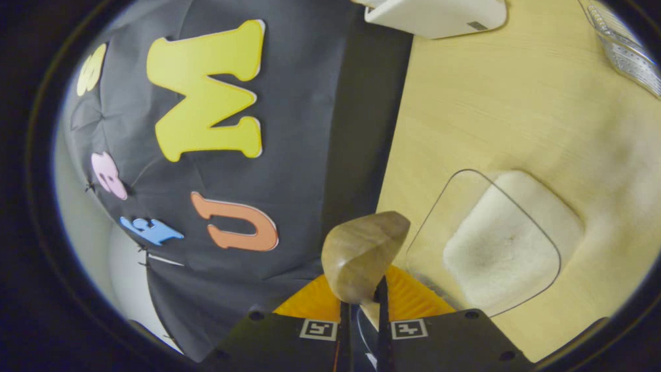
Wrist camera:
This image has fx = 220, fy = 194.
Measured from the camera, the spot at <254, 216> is 67.0 cm away.
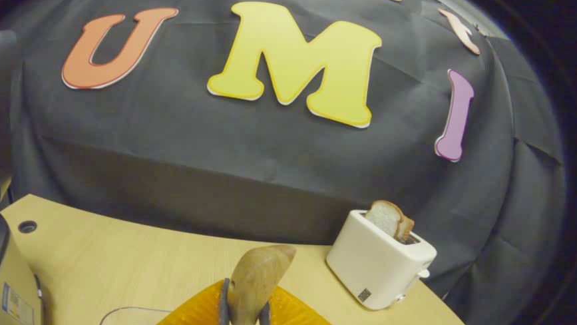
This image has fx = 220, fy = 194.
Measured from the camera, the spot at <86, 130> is 37.1 cm away.
